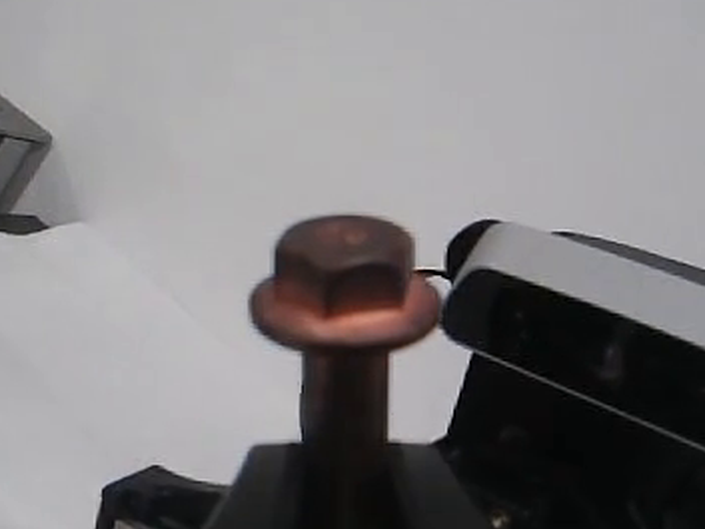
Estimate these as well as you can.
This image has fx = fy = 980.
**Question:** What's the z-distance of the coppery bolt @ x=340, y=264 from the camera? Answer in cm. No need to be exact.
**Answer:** 10 cm

